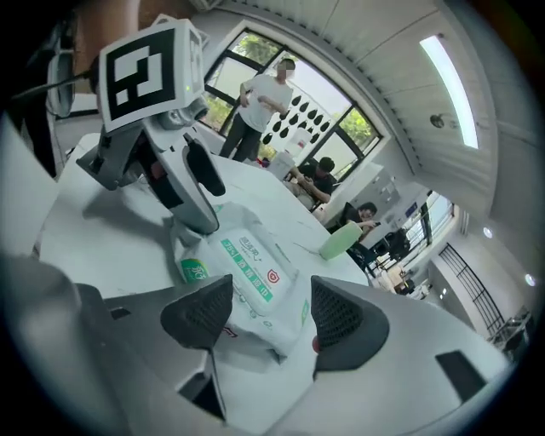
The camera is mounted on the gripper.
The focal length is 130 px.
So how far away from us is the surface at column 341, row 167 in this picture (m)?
About 2.46 meters from the camera.
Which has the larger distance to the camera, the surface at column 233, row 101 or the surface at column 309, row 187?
Farther: the surface at column 233, row 101
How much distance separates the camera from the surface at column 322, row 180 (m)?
1.62 meters, roughly.
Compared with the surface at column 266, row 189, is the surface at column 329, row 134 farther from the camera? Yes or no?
yes
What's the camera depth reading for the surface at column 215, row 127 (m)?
I'd estimate 2.12 meters.
